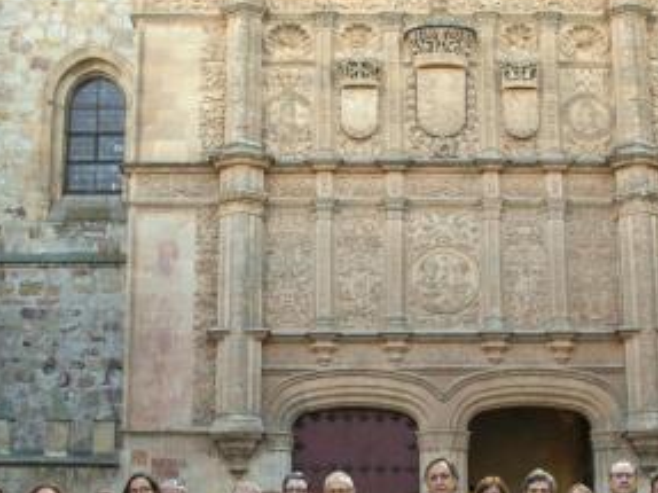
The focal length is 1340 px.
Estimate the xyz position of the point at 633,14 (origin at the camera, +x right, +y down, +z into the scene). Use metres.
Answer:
(4.80, -3.65, 20.94)

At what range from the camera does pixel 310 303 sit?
20.3 m

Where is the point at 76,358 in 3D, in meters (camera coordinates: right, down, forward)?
(-4.78, 2.15, 25.77)

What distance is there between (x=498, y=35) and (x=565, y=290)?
14.1 feet

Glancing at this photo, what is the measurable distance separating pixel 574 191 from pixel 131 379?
24.1 ft

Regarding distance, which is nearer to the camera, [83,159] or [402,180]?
[402,180]

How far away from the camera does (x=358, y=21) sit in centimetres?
2142

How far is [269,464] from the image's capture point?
64.3 ft

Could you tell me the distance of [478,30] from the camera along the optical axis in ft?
69.7

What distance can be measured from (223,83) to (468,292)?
509 centimetres

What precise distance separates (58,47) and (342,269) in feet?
33.7

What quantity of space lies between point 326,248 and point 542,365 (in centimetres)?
371

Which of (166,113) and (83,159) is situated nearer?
(166,113)

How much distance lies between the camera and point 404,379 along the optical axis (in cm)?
1987

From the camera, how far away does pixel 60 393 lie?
25592 mm

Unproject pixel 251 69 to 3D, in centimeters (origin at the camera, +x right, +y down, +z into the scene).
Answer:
(-120, -274, 2104)

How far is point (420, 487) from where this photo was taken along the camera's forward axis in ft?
64.7

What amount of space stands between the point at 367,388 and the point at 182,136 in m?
4.91

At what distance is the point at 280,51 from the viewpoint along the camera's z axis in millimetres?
21464

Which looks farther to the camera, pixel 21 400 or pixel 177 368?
pixel 21 400

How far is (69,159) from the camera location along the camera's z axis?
2728 centimetres
